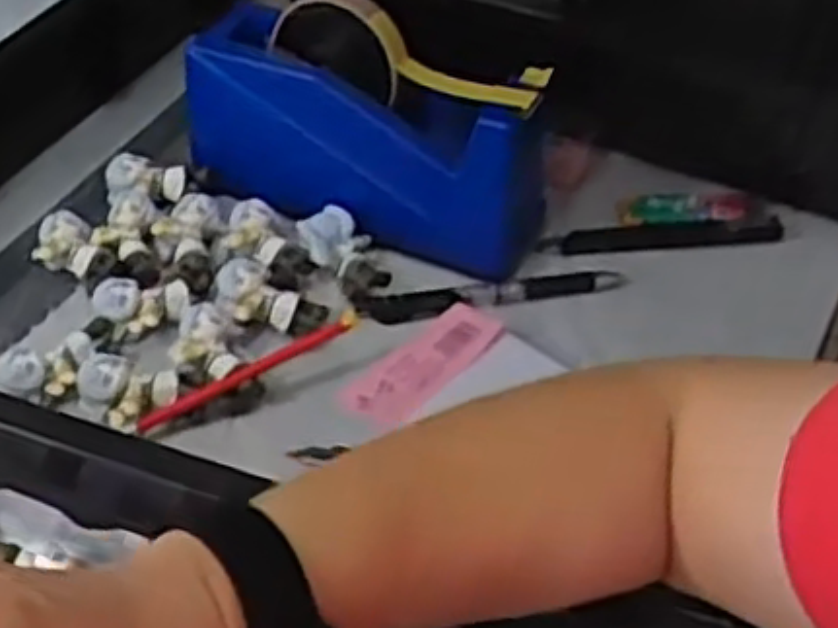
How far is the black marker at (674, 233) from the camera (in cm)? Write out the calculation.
Edge pixels: (537, 244), (783, 228)
Physical size parallel to the image plane ~ 13.2 cm
Size in pixels = sqrt((783 - 537)**2 + (244 - 228)**2) = 247 px
Focal length ~ 1180 px
Depth = focal length * physical size / size in pixels = 1180 * 13.2 / 247 = 63.1 cm
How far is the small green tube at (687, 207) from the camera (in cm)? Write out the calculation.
Edge pixels: (618, 210), (755, 205)
Physical size parallel to the image plane ~ 7.4 cm
Size in pixels = sqrt((755 - 618)**2 + (210 - 205)**2) = 137 px
Depth = focal length * physical size / size in pixels = 1180 * 7.4 / 137 = 63.7 cm
